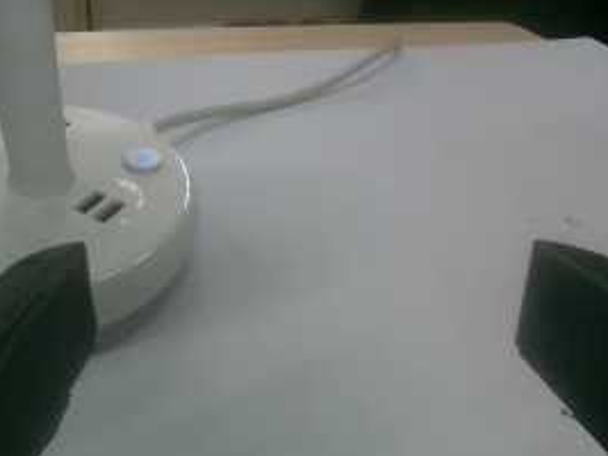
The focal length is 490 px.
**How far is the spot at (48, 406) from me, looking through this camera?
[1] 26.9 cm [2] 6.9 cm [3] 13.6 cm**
2

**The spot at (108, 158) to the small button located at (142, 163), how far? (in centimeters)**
1.5 cm

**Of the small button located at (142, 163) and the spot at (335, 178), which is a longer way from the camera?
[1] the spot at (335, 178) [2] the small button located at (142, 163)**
1

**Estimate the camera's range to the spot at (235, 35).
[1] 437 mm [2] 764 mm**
1

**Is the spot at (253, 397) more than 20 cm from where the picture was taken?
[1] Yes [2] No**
2

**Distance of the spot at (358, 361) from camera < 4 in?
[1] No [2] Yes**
1

